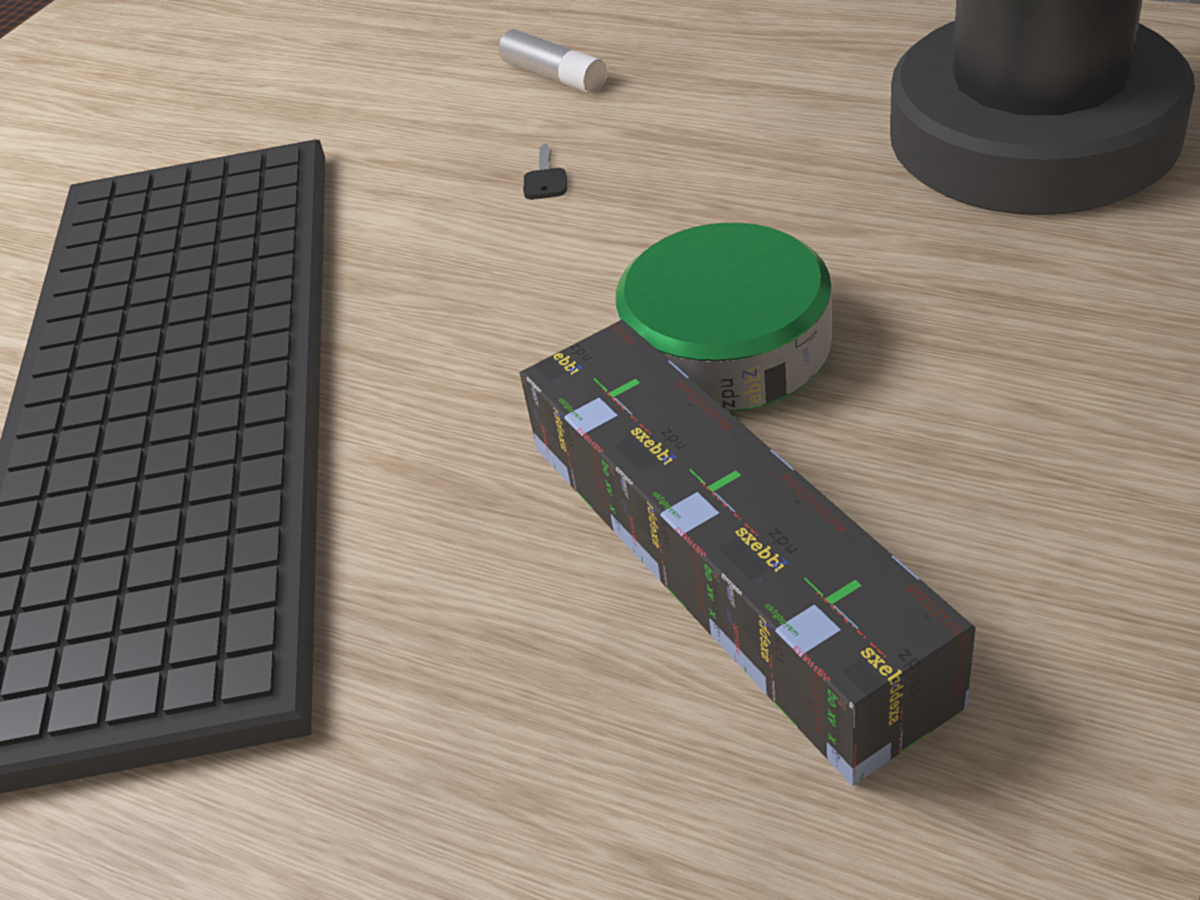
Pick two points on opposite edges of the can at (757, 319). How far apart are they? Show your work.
Real span ~ 8.5 cm
Endpoints: (661, 239), (819, 370)
Span in the image = sqrt((819 - 661)**2 + (370 - 239)**2) = 205 px
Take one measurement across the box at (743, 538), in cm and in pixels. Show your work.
Real span ~ 6.0 cm
Endpoints: (678, 600), (806, 480)
Span in the image = sqrt((806 - 678)**2 + (600 - 480)**2) = 175 px
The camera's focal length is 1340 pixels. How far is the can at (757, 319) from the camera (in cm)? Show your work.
Distance from the camera = focal length * real span / span in the image = 1340 * 8.5 / 205 = 55.6 cm
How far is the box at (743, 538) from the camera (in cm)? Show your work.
Distance from the camera = focal length * real span / span in the image = 1340 * 6.0 / 175 = 45.9 cm
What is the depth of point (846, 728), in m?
0.38
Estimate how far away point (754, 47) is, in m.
0.72
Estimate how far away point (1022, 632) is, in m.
0.43
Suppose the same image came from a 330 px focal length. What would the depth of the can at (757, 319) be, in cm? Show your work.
Distance from the camera = focal length * real span / span in the image = 330 * 8.5 / 205 = 13.7 cm
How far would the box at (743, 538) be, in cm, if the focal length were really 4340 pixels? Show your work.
Distance from the camera = focal length * real span / span in the image = 4340 * 6.0 / 175 = 148.8 cm
